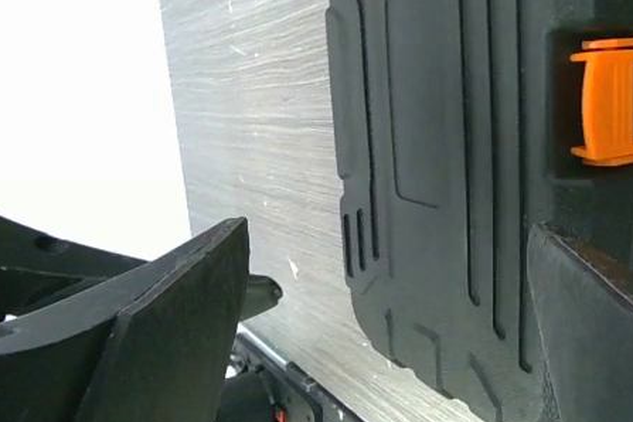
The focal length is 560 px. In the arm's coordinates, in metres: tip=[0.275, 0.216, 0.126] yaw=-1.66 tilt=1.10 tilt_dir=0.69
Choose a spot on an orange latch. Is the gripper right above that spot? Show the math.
Orange latch: at (615, 143)
Where the gripper would land: (508, 203)
Offset right in the picture ≈ 0.027 m
Offset up in the picture ≈ 0.022 m
Picture right, in the arm's axes = (cos(yaw), sin(yaw)) = (cos(-1.66), sin(-1.66)) = (-0.089, -0.996)
Picture up, in the arm's axes = (-sin(yaw), cos(yaw)) = (0.996, -0.089)
Move = offset right · picture right + offset up · picture up = 0.027 · (-0.089, -0.996) + 0.022 · (0.996, -0.089) = (0.020, -0.029) m
New position = tip + move = (0.275, 0.216) + (0.020, -0.029) = (0.295, 0.187) m
Length of the move = √(0.020² + (-0.029)²) = 0.035 m
Lined up (within 0.02 m)? 0.035 ≥ 0.02, so no
